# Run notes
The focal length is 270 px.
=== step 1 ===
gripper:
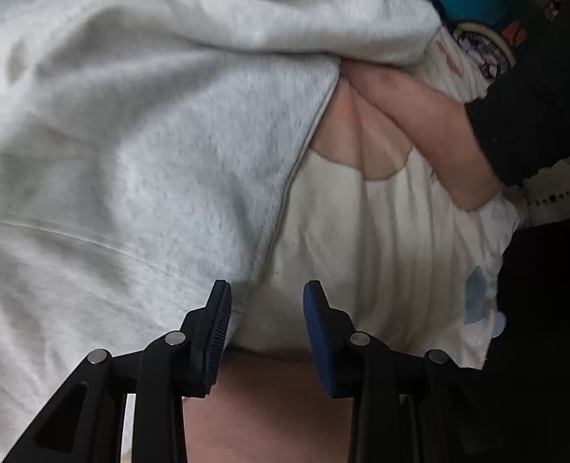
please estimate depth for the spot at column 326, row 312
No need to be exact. 0.10 m
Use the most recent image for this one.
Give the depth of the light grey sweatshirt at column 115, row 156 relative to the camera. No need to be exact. 0.13 m
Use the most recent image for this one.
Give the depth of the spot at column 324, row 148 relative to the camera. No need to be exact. 0.19 m
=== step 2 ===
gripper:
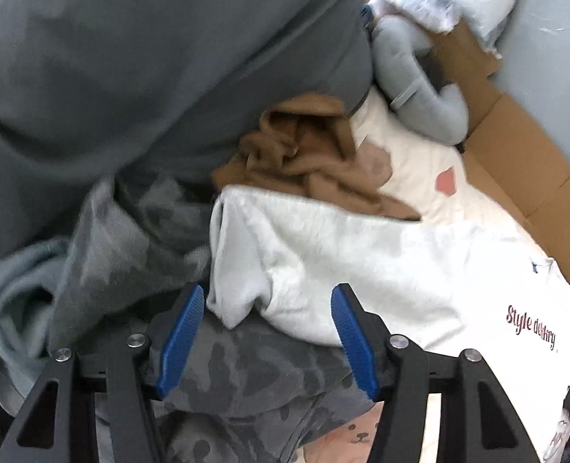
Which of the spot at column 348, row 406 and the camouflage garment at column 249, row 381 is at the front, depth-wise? the camouflage garment at column 249, row 381
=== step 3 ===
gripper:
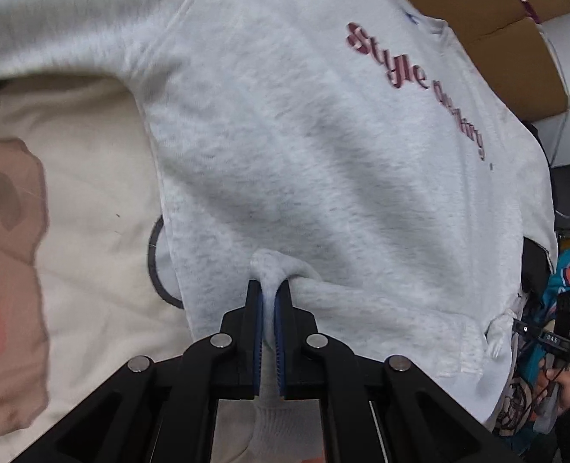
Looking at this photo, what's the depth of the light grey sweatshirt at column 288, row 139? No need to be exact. 0.14 m
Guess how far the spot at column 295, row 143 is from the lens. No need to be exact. 0.14 m
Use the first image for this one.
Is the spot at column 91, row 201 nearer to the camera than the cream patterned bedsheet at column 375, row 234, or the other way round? the spot at column 91, row 201
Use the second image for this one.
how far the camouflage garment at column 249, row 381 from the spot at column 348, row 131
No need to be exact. 0.30 m
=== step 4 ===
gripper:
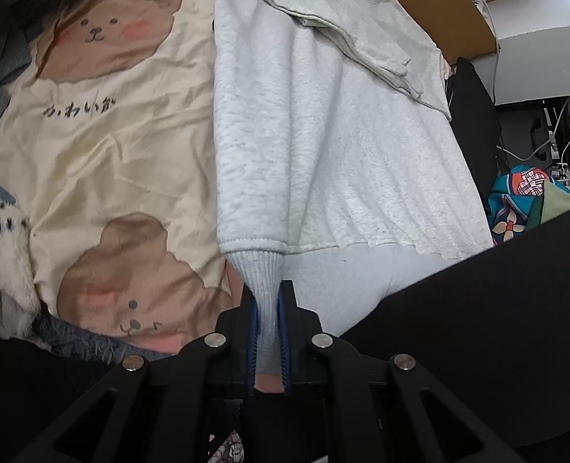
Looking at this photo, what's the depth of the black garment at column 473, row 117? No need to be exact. 0.54 m
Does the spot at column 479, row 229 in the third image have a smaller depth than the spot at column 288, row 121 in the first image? no
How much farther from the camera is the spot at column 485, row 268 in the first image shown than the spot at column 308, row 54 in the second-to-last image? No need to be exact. 0.08 m
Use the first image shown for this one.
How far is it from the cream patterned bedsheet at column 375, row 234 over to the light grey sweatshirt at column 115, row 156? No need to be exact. 0.19 m
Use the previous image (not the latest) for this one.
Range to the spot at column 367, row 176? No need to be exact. 0.15 m
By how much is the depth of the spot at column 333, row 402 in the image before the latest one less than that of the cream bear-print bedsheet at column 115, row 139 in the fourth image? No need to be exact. 0.18 m
